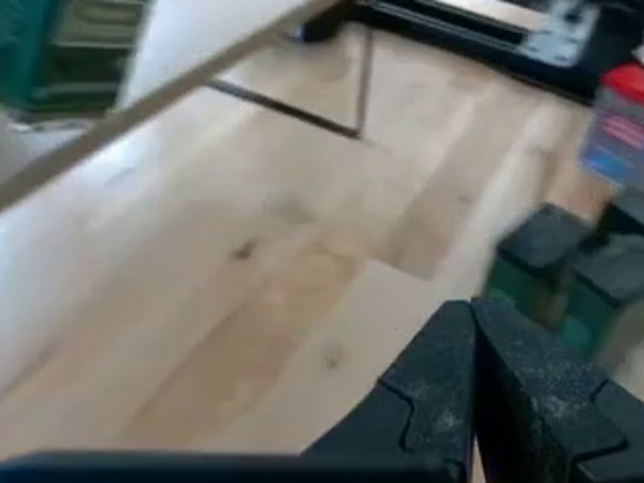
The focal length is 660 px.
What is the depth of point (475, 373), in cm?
8.3
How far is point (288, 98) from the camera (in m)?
0.585
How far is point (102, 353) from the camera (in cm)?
35.4
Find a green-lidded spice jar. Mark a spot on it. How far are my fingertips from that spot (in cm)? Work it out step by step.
Where the fingertips would meet: at (462, 329), depth ≈ 11.0 cm
Green-lidded spice jar: at (541, 247), depth ≈ 34.4 cm
Forward = object depth − fingertip depth = 34.4 − 11.0 = 23.4 cm
Right of the fingertips ≈ 6.3 cm
Down from the fingertips ≈ -0.2 cm
Total distance = √(forward² + right² + down²) = √(23.4² + 6.3² + (-0.2)²) = 24.2 cm
